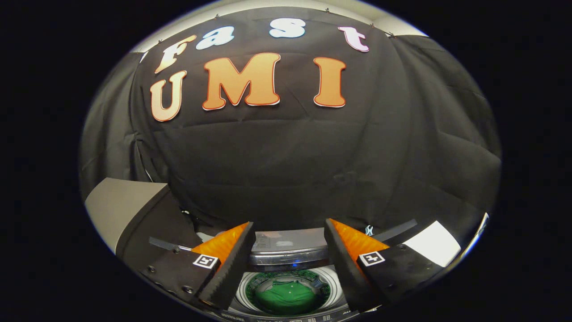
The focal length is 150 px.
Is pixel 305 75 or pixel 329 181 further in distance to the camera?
pixel 329 181

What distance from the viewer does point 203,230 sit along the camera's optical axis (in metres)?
1.068

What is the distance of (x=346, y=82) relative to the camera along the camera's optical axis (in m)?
0.576

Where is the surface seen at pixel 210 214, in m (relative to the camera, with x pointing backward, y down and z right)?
(-0.914, 0.399, -0.579)

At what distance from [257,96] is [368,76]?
612mm

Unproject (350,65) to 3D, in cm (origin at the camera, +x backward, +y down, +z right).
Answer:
(-53.4, -61.1, 31.9)

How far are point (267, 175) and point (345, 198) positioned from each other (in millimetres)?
514

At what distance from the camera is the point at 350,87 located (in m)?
0.587

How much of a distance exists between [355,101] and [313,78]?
250mm

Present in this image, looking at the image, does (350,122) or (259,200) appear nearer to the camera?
(350,122)

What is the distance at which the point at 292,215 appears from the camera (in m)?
0.890

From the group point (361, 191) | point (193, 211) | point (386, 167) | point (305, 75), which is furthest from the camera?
point (193, 211)

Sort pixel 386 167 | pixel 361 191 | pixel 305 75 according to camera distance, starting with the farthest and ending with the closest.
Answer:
pixel 361 191 > pixel 386 167 > pixel 305 75

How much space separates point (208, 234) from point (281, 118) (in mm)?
1267

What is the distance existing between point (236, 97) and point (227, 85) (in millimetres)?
97

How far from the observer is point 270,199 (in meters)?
0.828

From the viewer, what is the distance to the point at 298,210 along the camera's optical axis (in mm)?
873

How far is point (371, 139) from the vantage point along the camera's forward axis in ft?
2.292

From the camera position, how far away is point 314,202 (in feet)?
2.802

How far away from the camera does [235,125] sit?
645mm

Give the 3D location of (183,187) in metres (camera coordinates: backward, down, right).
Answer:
(-0.818, 0.164, -0.735)

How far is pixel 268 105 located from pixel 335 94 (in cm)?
33.2

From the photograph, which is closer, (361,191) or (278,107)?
(278,107)
